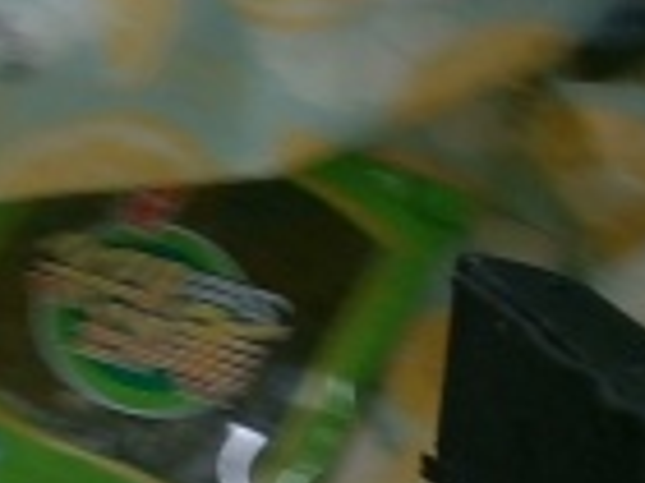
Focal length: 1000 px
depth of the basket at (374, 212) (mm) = can't see any basket
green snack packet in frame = yes
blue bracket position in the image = not visible
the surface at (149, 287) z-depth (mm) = 238
